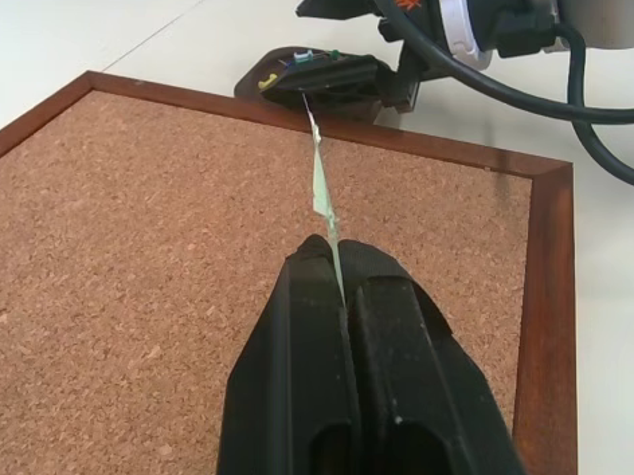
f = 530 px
What's the distance to the surface at x=438, y=267 from the camera position?
a) 3.5in b) 2.3in c) 5.4in d) 8.4in
d
What is the distance between the camera and the surface at x=554, y=439?
a) 2.5in b) 6.4in c) 1.5in d) 4.0in
b
Camera-to-surface at x=22, y=226 range?
a) 5.3in b) 3.2in c) 8.9in
c
Estimate depth: the surface at x=226, y=285.
a) 3.7in b) 8.0in
b
Which of the surface at x=478, y=328 and the surface at x=490, y=43 is at the front, depth-wise?
a) the surface at x=490, y=43 b) the surface at x=478, y=328
b
Work out how far the surface at x=82, y=137 is from the camera's viewpoint.
a) 11.0in b) 5.9in c) 1.7in d) 3.2in
a
